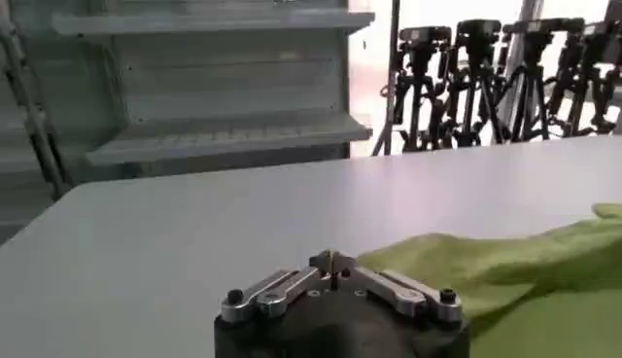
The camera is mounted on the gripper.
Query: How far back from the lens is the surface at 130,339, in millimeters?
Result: around 262 mm
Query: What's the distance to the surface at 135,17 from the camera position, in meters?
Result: around 0.846 m
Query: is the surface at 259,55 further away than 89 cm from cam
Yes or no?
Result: yes
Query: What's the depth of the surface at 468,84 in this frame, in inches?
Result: around 48.1 in
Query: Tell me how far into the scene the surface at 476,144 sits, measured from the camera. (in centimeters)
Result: around 138.9 cm
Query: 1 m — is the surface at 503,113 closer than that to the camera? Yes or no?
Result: no
